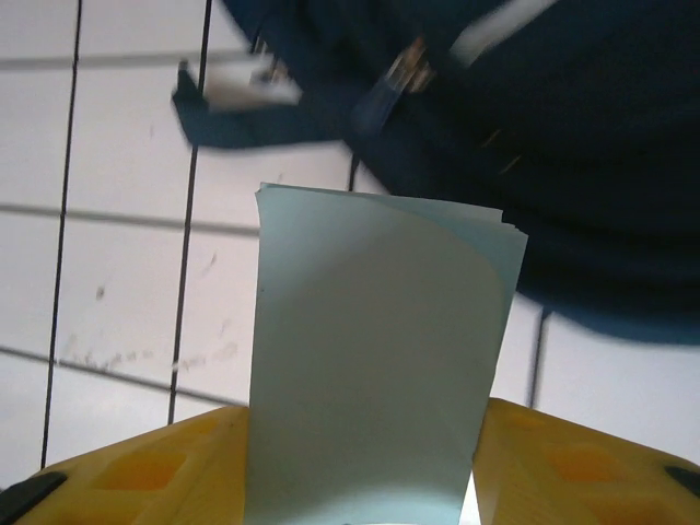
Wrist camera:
what is distance between the spot at pixel (35,361) and the spot at pixel (642,330)
In inches, please. Digits only. 14.2
When you look at this photo, can you tell me which of the two, the spot at pixel (642,330) or the pale blue paper sheaf located at (372,350), is positioned farther away from the camera that took it? spot at pixel (642,330)
What's the distance to the spot at pixel (312,256) from the camera position? In inches, please. Digits only. 3.3
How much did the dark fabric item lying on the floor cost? I can't tell its price from the photo.
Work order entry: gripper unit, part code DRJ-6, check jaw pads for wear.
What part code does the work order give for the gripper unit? DRJ-6
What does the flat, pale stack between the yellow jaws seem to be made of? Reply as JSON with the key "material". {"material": "paper"}
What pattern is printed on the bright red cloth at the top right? The cloth-like item at the top right is dark navy blue, not bright red.
